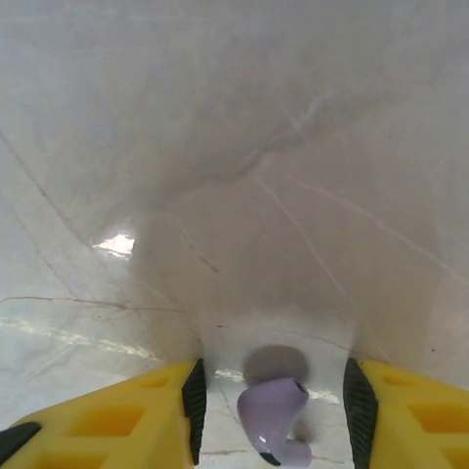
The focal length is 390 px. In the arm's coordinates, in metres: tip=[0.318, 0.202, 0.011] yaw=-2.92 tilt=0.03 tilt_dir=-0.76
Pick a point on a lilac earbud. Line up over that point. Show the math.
Lilac earbud: at (270, 405)
Where the gripper would land: (275, 380)
Gap right in the picture ≈ -0.002 m
Gap up in the picture ≈ 0.000 m
Picture right, in the arm's axes = (cos(yaw), sin(yaw)) = (cos(-2.92), sin(-2.92)) = (-0.976, -0.220)
Picture up, in the arm's axes = (-sin(yaw), cos(yaw)) = (0.220, -0.976)
Move = gap right × picture right + gap up × picture up = -0.002 × (-0.976, -0.220) + 0.000 × (0.220, -0.976) = (0.002, 0.000) m
Target = tip + move = (0.318, 0.202) + (0.002, 0.000) = (0.320, 0.202) m
Distance to move = √(0.002² + 0.000²) = 0.002 m
Lined up already (within 0.02 m)? 0.002 < 0.02, so yes
